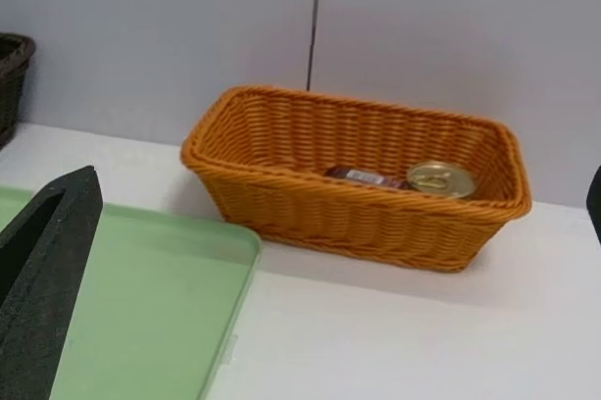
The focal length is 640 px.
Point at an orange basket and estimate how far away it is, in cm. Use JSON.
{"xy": [275, 132], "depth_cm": 67.9}
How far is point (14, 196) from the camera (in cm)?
60.5
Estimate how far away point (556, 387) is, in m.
0.46
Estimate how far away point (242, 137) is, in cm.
66.3
